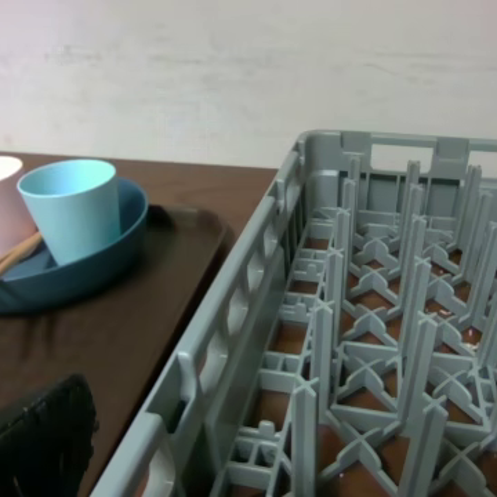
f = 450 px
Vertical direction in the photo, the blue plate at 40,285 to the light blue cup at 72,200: up.
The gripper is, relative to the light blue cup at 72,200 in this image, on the right.
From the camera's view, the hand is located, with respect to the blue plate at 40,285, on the right.
